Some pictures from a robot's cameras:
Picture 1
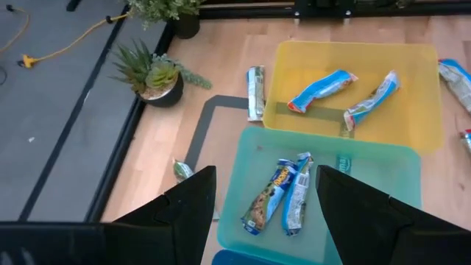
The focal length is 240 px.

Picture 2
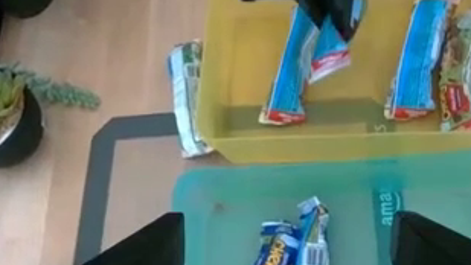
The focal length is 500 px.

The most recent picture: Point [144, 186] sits 475 mm from the camera.
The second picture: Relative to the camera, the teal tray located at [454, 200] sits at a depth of 405 mm.
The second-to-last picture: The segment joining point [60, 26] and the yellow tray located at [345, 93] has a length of 3042 mm.
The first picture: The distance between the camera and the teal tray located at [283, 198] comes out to 394 mm.
